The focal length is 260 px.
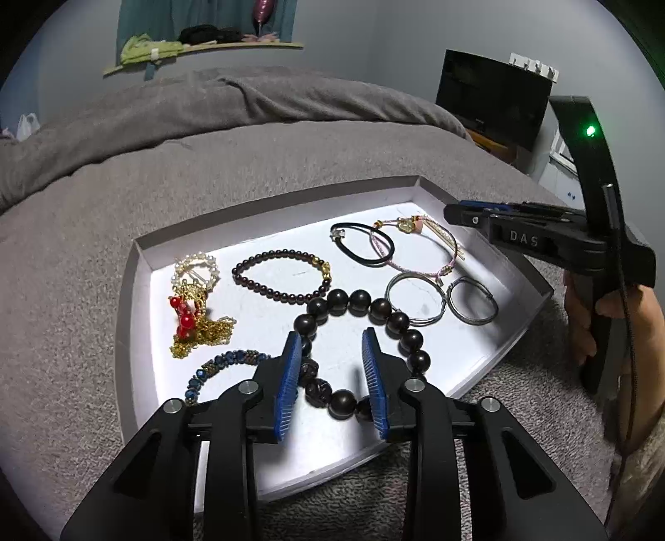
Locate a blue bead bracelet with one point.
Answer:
(222, 363)

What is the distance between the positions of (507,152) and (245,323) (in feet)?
4.990

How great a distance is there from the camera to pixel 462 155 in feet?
1.626

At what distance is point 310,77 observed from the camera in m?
0.550

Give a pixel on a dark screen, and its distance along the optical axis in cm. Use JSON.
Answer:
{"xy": [495, 100], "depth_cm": 94.4}

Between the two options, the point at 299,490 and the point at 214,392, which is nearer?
the point at 299,490

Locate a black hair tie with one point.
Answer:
[364,244]

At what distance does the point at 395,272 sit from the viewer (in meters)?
0.200

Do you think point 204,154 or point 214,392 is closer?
point 214,392

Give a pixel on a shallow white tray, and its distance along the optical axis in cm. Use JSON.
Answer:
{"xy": [141, 291], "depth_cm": 15.1}

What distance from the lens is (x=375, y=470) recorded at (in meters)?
0.100

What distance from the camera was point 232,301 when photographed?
169mm

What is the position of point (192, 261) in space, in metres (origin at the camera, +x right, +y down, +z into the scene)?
(-0.114, -0.011, 0.188)

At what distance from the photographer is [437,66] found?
1.259m

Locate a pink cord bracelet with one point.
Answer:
(416, 246)

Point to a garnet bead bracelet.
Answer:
(283, 275)

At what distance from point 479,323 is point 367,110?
2.084ft

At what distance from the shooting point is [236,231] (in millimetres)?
201

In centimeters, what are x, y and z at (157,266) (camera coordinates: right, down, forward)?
(-14.5, -0.7, 17.8)

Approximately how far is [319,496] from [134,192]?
1.294 ft

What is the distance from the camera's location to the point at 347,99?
1.815 feet

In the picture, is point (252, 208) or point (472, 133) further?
point (472, 133)

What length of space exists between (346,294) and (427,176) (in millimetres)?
292
